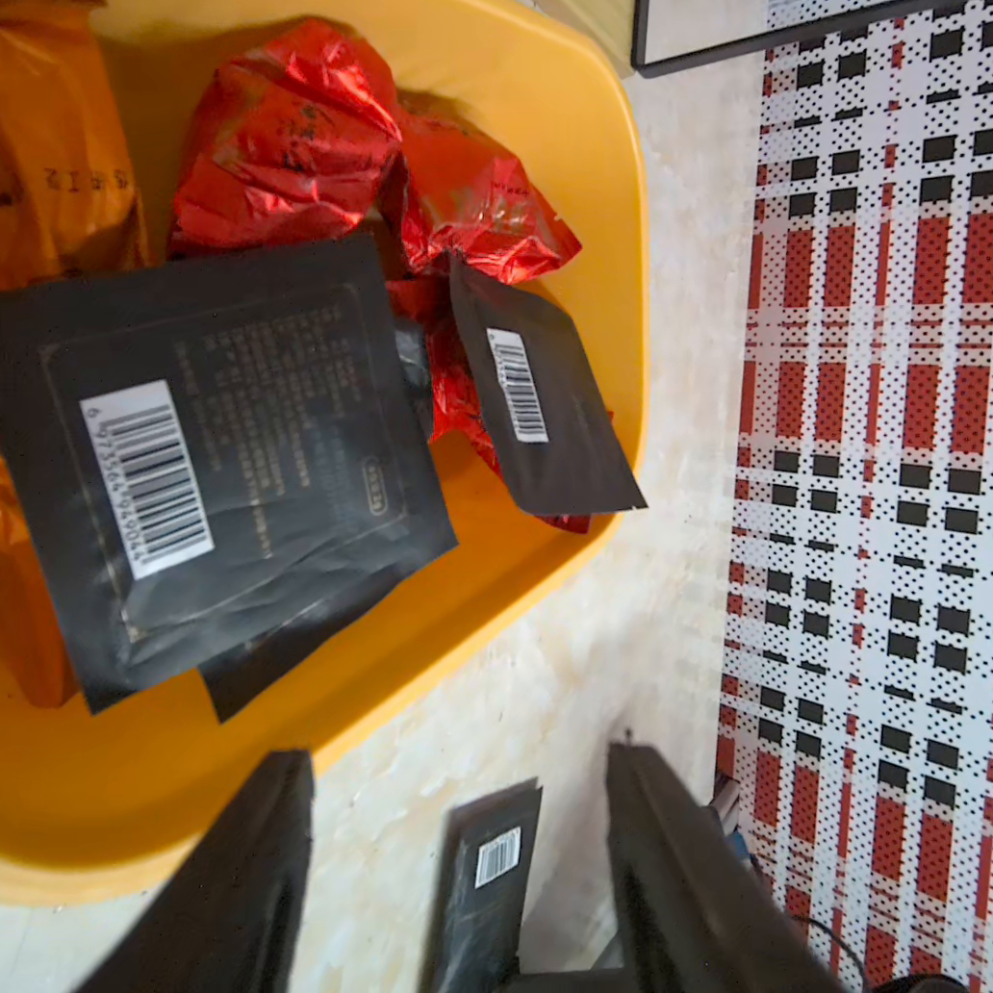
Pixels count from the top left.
> How far ahead of your fingertips is the black barcode-labelled sachet located at 136,431, counting only the way the gripper faces? Answer in a sentence.
Measured along the approach axis, the fingertips are short of the black barcode-labelled sachet located at 136,431 by 0.054 metres.
> Lateral offset direction of the black barcode-labelled sachet located at 136,431 relative to the TCP: left or right? Answer in a sentence.
Relative to my fingers, the black barcode-labelled sachet located at 136,431 is on my left.
